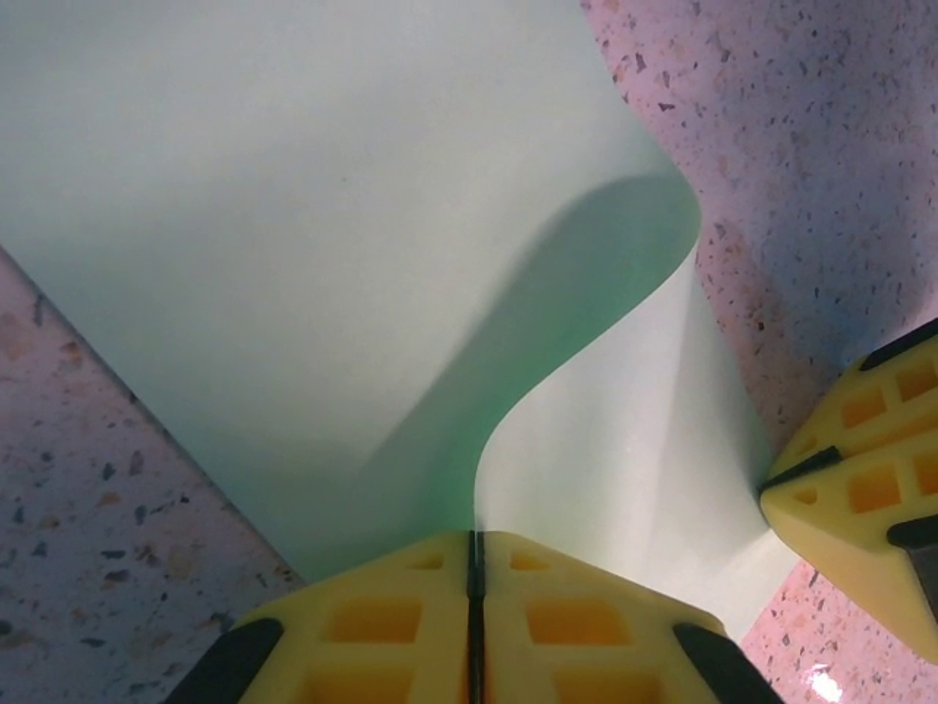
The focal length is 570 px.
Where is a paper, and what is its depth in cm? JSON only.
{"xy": [293, 220], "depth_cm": 8.2}
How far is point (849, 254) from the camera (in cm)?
14.5
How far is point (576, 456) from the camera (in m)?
0.110
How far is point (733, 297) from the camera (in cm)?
12.6
